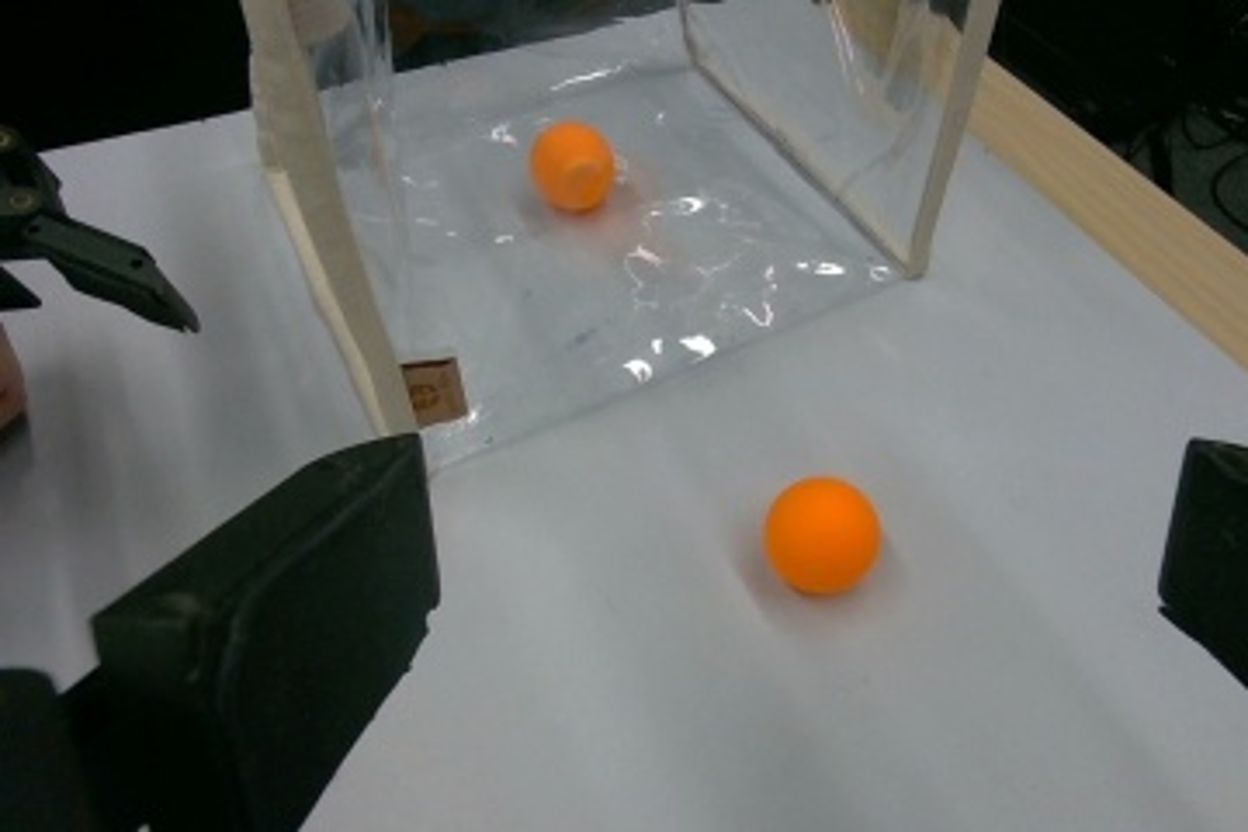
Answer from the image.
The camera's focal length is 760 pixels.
Distance of the orange ball near (823, 528) from the lens? No need to be exact. -> 247 millimetres
The orange ball near (823, 528) — how wide is it in reality? No need to be exact. -> 37 millimetres
